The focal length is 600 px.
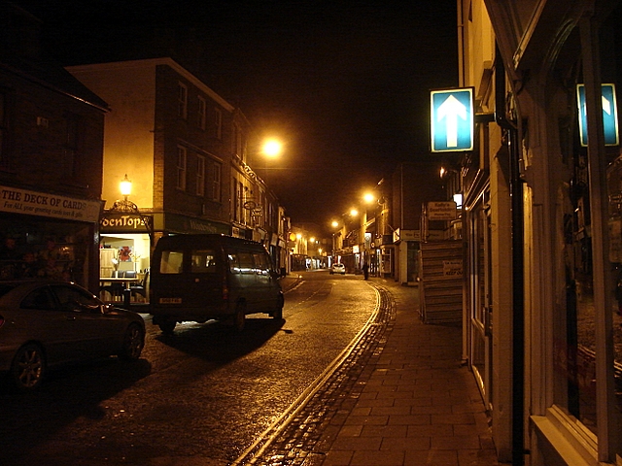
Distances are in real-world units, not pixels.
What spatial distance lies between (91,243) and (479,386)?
13709 millimetres

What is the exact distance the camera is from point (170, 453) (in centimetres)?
567

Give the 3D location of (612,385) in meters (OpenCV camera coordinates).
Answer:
(1.54, 0.78, 3.08)

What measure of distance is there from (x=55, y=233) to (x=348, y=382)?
1151 cm

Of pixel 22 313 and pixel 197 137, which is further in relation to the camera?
pixel 197 137

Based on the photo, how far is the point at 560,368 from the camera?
4203 mm

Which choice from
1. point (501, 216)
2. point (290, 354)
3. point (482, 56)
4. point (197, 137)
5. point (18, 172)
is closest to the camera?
point (501, 216)

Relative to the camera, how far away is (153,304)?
13.8 m

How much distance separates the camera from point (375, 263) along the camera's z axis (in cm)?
5981

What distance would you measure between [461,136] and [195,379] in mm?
5297

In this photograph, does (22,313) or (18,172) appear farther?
(18,172)

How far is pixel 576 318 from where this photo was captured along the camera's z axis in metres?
3.95

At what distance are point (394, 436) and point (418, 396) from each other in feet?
6.31

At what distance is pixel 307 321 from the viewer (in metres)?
17.1

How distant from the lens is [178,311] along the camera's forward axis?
1360 centimetres

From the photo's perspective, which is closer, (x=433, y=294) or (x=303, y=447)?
(x=303, y=447)

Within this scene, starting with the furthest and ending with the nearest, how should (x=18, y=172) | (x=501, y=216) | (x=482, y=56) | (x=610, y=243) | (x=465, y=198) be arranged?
(x=18, y=172) → (x=465, y=198) → (x=482, y=56) → (x=501, y=216) → (x=610, y=243)

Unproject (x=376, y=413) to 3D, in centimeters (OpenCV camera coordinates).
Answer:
(78, 213, 711)

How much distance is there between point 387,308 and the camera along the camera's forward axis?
21625mm

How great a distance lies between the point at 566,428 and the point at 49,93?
1597 centimetres

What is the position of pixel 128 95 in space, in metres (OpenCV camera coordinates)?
(-7.00, -5.28, 23.11)

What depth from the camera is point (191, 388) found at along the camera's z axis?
8.48m

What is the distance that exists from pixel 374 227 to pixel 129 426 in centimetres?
5471
